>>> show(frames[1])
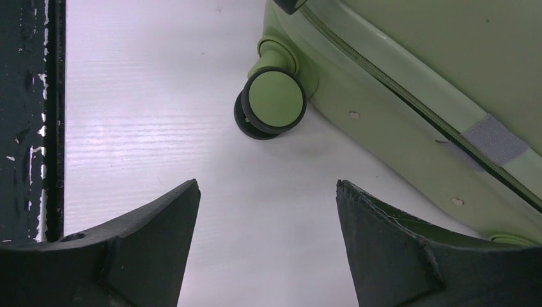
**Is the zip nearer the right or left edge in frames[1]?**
right

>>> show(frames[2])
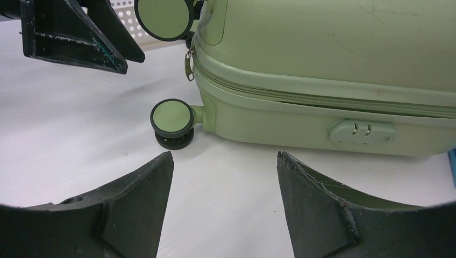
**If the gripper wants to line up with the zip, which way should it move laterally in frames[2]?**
right

